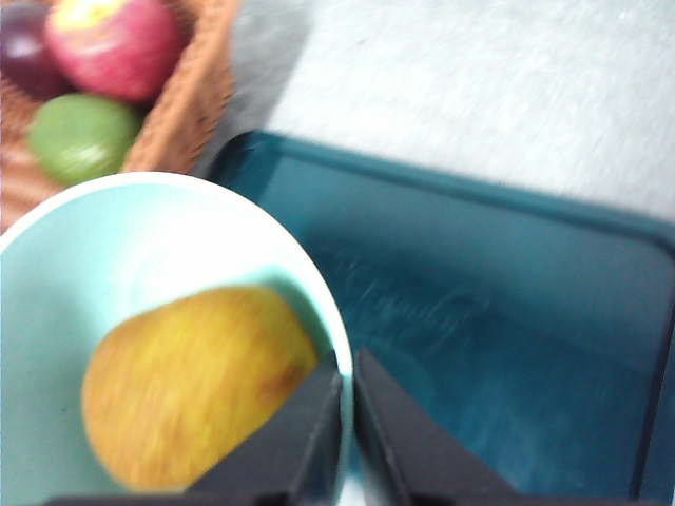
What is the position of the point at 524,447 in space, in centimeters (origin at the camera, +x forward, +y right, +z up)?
(20.9, 7.8, -8.6)

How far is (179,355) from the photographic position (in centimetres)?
12.7

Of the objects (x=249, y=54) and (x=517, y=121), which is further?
(x=249, y=54)

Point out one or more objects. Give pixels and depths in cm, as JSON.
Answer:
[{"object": "brownish-yellow fruit", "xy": [195, 385], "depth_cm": 12.4}]

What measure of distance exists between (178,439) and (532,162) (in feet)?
0.70

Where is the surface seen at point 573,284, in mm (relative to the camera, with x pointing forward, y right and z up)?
(226, 107, -15)

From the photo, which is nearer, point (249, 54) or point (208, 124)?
point (208, 124)

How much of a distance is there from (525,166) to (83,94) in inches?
9.72

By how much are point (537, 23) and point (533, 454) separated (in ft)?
0.77

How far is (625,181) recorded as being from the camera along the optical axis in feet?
0.78

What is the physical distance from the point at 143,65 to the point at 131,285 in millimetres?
157

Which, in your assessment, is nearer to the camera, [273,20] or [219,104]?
[219,104]

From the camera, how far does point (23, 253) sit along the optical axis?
0.14 m

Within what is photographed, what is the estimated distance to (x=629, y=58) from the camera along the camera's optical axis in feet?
0.85

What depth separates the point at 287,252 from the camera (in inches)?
4.75

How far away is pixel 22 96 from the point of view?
316mm

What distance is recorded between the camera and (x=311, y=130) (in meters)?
0.29

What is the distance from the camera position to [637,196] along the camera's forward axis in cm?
23.5
